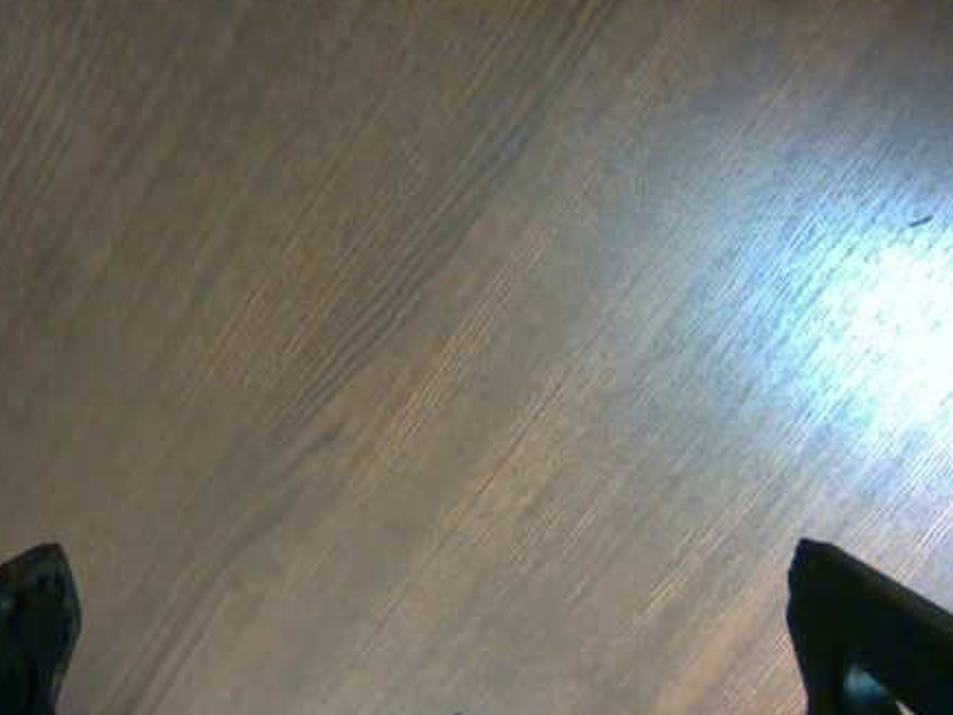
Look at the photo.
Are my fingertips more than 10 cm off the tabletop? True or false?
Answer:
True.
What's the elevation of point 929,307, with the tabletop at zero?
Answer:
About 0.0 cm.
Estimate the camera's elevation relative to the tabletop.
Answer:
About 32.6 cm.
